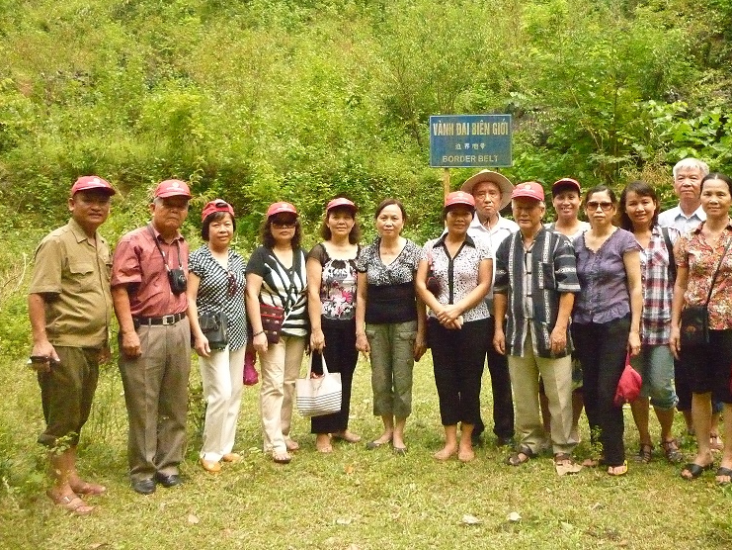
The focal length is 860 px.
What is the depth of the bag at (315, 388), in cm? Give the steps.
Endpoints: (323, 352), (323, 415)
Physical size ≈ 38.4 cm
Size in pixels = 415 - 352 = 63 px
Distance from the camera = focal length × physical size / size in pixels = 860 × 38.4 / 63 = 524.2 cm
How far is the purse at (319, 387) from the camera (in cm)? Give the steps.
Endpoints: (322, 353), (322, 415)
Physical size ≈ 38.3 cm
Size in pixels = 415 - 353 = 62 px
Distance from the camera = focal length × physical size / size in pixels = 860 × 38.3 / 62 = 531.3 cm
